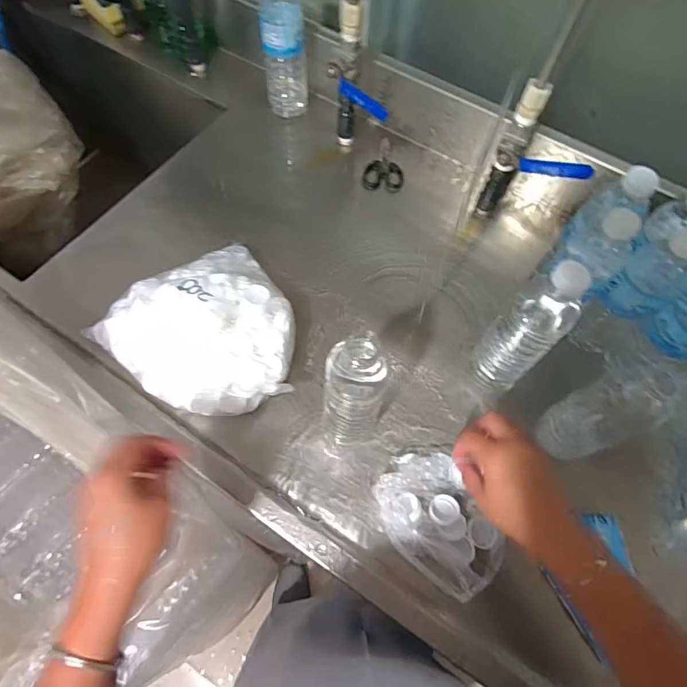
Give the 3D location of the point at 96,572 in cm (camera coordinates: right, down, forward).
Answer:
(-17.4, 16.1, 31.9)

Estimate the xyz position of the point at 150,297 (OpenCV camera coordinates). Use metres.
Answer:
(-0.219, -0.052, 0.513)

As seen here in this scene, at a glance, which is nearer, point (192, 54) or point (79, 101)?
point (192, 54)

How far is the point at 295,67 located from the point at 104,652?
77.4 cm

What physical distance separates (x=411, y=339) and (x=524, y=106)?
0.999ft

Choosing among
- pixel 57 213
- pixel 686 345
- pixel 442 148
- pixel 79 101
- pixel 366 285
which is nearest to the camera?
pixel 686 345

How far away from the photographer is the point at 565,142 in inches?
24.49

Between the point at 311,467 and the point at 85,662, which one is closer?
the point at 85,662

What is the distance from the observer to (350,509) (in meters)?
0.502

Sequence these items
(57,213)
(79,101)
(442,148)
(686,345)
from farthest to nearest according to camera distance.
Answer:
1. (79,101)
2. (57,213)
3. (442,148)
4. (686,345)

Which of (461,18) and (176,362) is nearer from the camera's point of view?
(176,362)

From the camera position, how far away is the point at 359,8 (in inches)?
21.98

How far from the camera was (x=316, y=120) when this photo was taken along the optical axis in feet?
2.534

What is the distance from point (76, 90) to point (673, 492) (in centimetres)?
133.6

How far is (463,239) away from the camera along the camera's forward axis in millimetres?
726

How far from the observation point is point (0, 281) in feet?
1.985

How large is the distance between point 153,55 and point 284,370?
2.346ft

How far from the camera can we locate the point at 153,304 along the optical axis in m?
0.508

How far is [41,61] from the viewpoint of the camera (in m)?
0.959

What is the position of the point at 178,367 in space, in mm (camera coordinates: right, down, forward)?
(-184, 26, 503)

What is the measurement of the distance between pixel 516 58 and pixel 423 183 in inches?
8.31

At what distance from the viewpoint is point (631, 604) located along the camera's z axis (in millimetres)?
339

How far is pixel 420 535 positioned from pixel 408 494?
0.142ft
